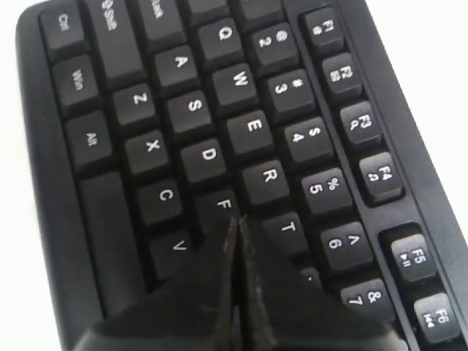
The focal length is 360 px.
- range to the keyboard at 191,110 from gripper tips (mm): 56
